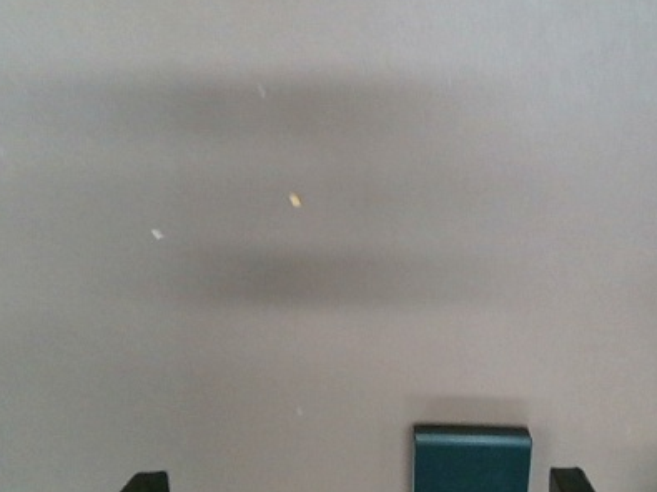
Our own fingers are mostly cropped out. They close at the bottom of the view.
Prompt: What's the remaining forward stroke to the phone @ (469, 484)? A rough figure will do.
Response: 0.22 m

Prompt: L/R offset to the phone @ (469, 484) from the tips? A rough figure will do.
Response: 0.05 m to the right

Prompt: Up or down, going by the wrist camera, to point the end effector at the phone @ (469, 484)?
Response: down

